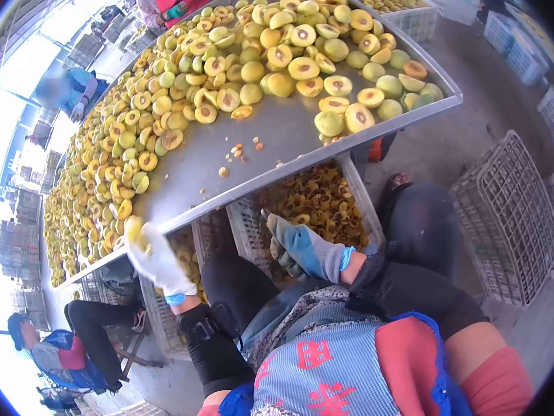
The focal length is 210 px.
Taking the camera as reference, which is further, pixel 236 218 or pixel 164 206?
pixel 236 218

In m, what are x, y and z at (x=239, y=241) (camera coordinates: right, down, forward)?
(-0.099, 0.090, 0.559)

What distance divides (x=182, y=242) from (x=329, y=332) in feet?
2.089

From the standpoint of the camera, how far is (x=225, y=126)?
19.98 inches

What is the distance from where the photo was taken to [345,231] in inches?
24.31

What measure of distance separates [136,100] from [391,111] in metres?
0.711

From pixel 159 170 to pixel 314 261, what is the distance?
515 mm

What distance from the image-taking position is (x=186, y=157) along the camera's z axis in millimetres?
530

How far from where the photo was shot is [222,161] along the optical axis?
1.579 ft

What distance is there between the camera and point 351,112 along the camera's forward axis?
350mm

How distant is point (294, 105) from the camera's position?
459mm

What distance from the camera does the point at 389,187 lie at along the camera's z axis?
716 mm

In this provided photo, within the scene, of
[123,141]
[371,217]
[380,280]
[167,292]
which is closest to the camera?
[380,280]

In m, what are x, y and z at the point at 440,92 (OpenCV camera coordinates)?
(0.360, -0.248, 0.310)

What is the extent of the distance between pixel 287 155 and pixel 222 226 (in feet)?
1.533

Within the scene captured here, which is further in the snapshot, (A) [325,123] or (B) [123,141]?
(B) [123,141]

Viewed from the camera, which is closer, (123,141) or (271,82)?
(271,82)

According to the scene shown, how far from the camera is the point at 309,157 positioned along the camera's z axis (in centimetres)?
35.4

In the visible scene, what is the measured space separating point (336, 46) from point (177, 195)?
21.22 inches

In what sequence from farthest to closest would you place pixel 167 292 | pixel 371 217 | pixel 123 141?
pixel 123 141
pixel 371 217
pixel 167 292

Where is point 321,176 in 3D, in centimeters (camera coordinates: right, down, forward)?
(14.7, -10.2, 68.3)

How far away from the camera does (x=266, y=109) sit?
478 mm

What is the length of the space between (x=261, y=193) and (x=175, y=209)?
1.152 feet
